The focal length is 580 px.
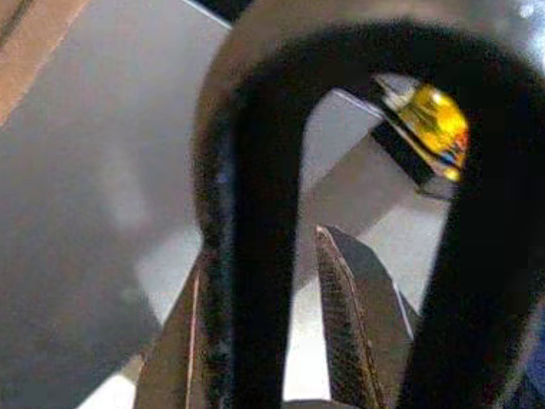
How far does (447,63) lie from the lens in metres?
0.066

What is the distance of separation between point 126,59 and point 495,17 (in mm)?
376

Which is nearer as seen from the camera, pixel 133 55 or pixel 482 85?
pixel 482 85

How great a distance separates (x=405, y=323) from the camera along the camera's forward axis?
85 millimetres

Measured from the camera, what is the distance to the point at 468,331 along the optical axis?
0.240 feet

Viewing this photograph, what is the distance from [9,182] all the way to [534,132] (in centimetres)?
44.3

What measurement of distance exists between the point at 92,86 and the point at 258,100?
1.223 feet

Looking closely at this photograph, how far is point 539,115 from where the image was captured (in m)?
0.065

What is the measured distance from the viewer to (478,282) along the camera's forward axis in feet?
0.236

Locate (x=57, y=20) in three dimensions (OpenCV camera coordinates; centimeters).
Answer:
(-13.8, -11.8, 35.6)

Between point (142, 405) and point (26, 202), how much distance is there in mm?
441

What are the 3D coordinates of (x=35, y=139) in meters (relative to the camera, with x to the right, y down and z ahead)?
(-0.178, -0.049, 0.419)

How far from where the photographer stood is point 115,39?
1.263 feet

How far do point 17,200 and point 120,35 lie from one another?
0.570ft

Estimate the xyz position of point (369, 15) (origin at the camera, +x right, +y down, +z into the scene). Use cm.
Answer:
(1.1, -2.1, 6.4)

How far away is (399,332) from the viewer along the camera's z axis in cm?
8.3

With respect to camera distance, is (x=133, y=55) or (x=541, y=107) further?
(x=133, y=55)

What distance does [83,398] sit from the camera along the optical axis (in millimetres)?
960

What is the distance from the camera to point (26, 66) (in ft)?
1.220

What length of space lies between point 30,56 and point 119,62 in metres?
0.061

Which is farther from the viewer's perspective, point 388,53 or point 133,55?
point 133,55
